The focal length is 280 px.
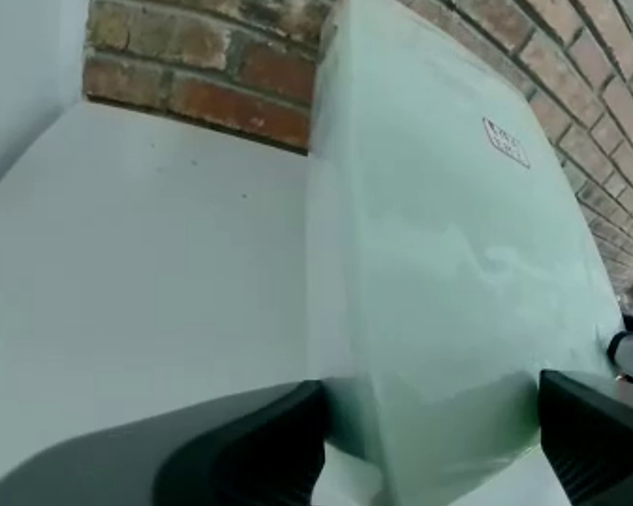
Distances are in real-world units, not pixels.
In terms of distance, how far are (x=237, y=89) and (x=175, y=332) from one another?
0.819 feet

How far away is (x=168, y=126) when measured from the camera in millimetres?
301

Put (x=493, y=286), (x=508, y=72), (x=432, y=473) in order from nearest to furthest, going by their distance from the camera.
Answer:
(x=432, y=473), (x=493, y=286), (x=508, y=72)

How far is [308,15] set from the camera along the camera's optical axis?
244 mm

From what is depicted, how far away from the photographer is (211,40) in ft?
0.850

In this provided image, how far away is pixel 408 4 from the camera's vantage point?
229 mm

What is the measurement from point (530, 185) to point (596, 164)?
51.5 centimetres

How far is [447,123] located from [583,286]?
0.119 m

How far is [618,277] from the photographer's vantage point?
2.667 feet

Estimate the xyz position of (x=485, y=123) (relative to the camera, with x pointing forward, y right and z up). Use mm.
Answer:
(128, 88, 73)

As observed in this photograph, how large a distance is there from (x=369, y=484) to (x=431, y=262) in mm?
77

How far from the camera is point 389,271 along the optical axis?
0.091m

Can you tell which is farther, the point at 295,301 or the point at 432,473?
the point at 295,301

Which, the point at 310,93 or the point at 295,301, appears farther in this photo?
the point at 310,93

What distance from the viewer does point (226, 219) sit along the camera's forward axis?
0.826 feet

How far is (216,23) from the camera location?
24.7cm

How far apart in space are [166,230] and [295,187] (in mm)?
137

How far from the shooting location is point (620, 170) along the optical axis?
0.375 meters

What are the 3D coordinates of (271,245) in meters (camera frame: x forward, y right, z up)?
(0.252, -0.038, 0.006)

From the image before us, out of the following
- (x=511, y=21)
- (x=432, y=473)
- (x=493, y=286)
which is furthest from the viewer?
(x=511, y=21)

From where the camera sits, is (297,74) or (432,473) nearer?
(432,473)

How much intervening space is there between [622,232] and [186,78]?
1122mm

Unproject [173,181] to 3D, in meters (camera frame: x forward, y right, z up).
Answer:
(0.257, -0.129, 0.061)
